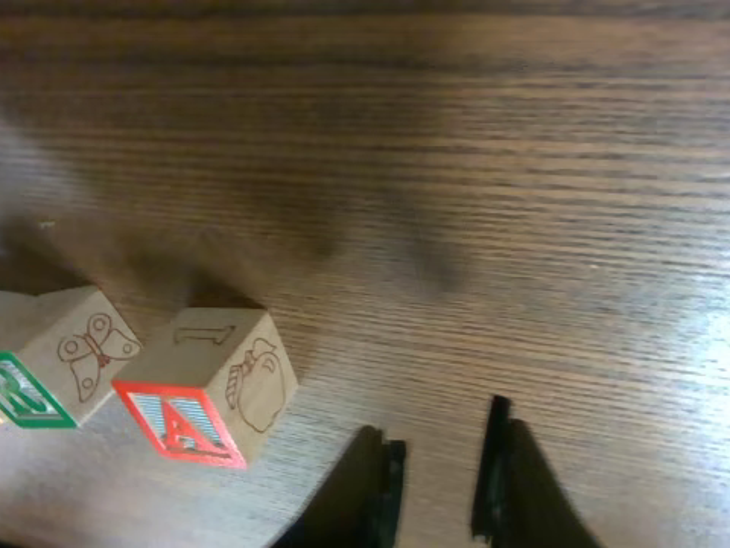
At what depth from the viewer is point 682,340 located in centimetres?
10.0

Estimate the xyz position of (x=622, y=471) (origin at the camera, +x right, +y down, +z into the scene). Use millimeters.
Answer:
(70, 54, 127)

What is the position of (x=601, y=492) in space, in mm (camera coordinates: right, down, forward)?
(68, 62, 135)

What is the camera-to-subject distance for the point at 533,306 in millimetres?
109

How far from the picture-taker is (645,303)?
9.9 cm

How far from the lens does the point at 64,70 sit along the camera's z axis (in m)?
0.12

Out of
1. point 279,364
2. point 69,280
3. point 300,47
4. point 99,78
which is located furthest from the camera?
point 69,280

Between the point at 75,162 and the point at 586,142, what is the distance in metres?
0.12

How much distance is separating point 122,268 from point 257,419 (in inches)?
2.43

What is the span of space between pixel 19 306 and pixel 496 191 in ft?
0.50

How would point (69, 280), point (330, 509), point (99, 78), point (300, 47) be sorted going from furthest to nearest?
point (69, 280), point (99, 78), point (300, 47), point (330, 509)

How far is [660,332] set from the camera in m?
0.10

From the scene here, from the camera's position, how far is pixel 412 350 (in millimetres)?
129

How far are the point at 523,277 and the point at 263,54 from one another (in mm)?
71

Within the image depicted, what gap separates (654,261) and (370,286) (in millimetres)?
64

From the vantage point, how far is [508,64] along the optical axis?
84 mm

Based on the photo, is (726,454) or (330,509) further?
(726,454)

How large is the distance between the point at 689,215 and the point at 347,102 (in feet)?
0.23

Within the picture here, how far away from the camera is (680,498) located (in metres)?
0.13

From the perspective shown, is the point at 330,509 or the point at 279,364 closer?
the point at 330,509

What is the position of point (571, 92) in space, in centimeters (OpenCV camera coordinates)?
(3.6, -3.2, 8.3)

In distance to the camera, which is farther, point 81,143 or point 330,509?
point 81,143

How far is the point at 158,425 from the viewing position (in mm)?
132
